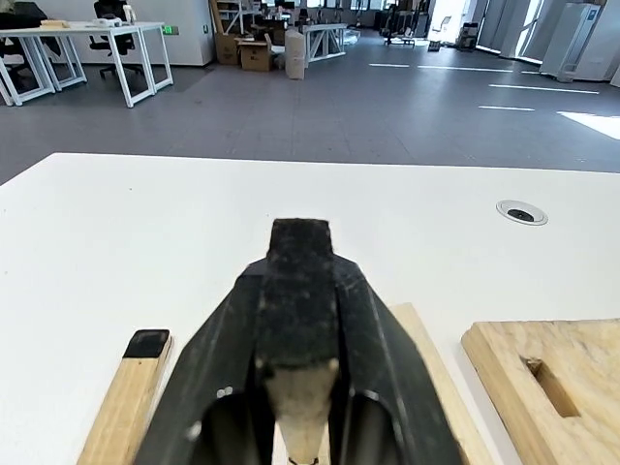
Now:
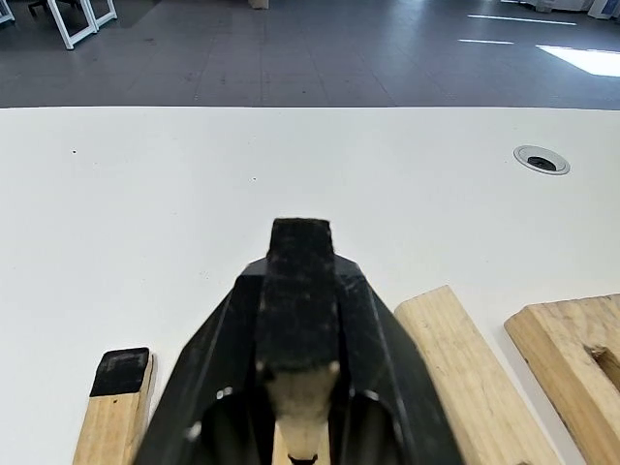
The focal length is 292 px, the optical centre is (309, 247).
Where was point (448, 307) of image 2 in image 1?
[407, 317]
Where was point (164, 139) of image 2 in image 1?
[201, 182]
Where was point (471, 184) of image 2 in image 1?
[451, 227]
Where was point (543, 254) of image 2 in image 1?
[508, 287]
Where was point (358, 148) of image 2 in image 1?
[357, 195]
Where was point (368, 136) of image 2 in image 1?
[367, 185]
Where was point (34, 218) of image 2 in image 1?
[96, 234]
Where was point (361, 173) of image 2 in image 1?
[357, 214]
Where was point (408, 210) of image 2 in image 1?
[392, 245]
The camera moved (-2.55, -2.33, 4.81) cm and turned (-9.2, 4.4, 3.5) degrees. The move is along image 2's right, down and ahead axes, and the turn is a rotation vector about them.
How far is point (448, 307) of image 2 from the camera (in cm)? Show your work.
Same point in image 1: (407, 317)
Lens distortion: small
Without the rotation = (407, 317) rotated by (9.2, -4.4, -3.5) degrees = (383, 263)
Disparity in x = 383 - 448 = -65 px
Pixels from centre = 383 - 309 = 74 px
Depth = (focal length * move right - pixels from centre * move ahead) / disparity = (292 * (-2.55) - 74 * 4.81) / (-65) = (-744.6 - 355.94) / (-65) = -1100.54 / (-65) = 16.9 cm
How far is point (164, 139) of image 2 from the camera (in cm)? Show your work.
Same point in image 1: (201, 182)
Lens distortion: small
Without the rotation = (201, 182) rotated by (9.2, -4.4, -3.5) degrees = (163, 136)
Disparity in y = 136 - 139 = -3 px, too small to triangulate
Depth ≈ 30.3 cm
